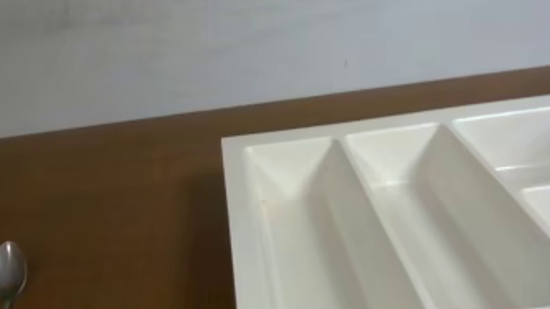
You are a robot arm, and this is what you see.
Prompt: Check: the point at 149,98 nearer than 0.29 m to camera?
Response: nope

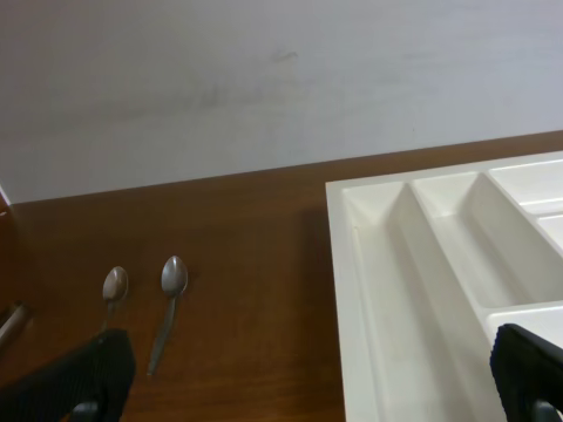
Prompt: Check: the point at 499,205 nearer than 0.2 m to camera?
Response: nope

